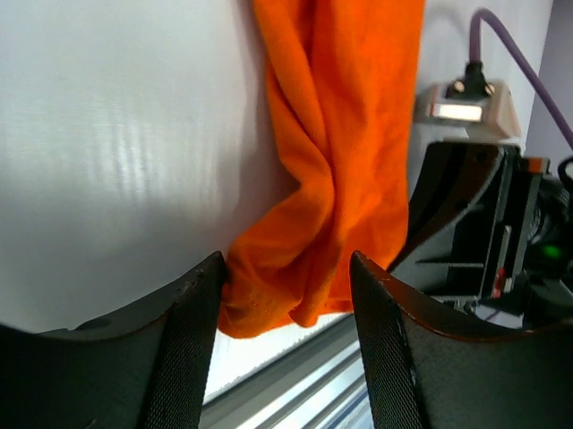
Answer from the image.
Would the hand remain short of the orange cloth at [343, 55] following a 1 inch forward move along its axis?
yes

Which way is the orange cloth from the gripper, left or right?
right

